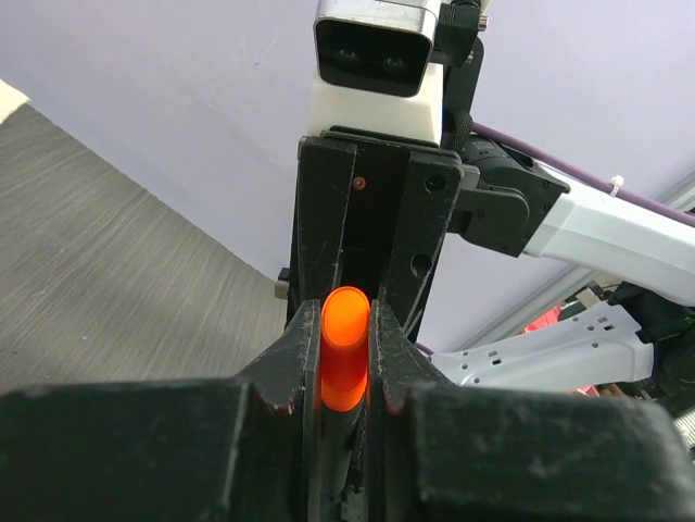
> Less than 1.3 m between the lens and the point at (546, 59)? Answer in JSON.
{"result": true}
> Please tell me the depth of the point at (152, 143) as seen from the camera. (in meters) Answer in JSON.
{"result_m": 0.586}
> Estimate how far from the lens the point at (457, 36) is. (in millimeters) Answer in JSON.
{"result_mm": 152}
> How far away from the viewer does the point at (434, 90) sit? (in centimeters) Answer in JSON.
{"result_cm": 17.9}
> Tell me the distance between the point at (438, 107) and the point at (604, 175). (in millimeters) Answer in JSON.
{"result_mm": 553}
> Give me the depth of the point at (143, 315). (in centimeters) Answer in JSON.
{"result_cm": 42.2}
